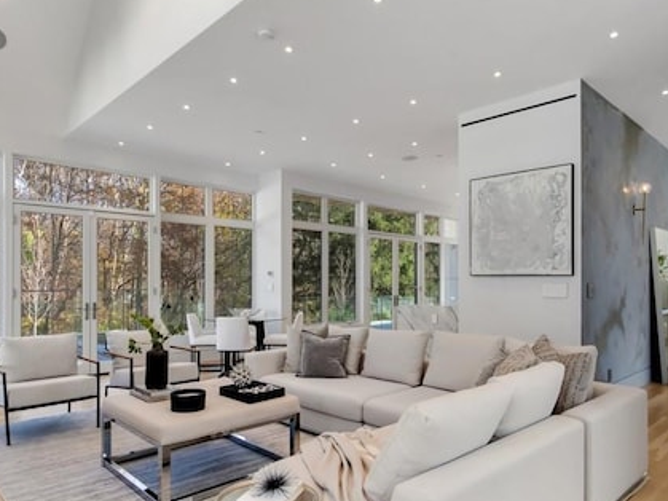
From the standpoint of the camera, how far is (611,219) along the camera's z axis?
538 cm

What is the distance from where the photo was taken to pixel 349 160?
26.0ft

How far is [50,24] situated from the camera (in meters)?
5.57

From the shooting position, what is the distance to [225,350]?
17.2ft

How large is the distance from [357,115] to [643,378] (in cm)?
475

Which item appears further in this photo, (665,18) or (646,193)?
(646,193)

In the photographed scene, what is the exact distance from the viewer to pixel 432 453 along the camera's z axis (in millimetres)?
1858

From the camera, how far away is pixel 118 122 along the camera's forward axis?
6.03 metres

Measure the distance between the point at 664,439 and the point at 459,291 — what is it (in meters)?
2.31

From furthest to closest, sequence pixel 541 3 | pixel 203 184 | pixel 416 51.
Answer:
pixel 203 184, pixel 416 51, pixel 541 3

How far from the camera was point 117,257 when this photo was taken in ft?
23.4

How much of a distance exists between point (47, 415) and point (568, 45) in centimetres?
574

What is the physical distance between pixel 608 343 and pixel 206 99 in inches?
196

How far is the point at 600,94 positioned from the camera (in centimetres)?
510

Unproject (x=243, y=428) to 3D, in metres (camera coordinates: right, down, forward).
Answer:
(-0.59, 1.16, 3.17)

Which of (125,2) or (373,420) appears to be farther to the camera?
(125,2)

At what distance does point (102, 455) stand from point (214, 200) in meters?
5.55

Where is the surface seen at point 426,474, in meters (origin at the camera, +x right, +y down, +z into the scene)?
(0.34, 0.84, 1.83)

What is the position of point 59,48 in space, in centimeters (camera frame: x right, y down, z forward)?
(-321, -235, 580)

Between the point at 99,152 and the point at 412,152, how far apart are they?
14.8ft

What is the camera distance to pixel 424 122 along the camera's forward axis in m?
6.00

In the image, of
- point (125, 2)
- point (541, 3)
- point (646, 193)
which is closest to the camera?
point (541, 3)

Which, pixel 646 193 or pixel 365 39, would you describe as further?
pixel 646 193
